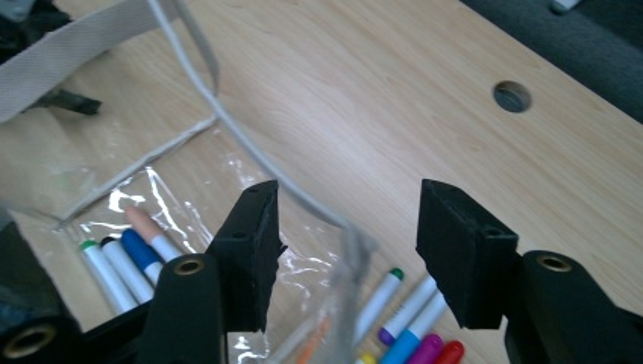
Point (525, 238) — depth (cm)? Leave out the unit.

34.0

Which is at less depth: point (153, 135) or point (481, 26)?

point (153, 135)

Verify: point (126, 169) has smaller depth from the camera than point (140, 49).

Yes

i need the depth for point (193, 55)
Measure in cm. Leave out the unit.

42.0

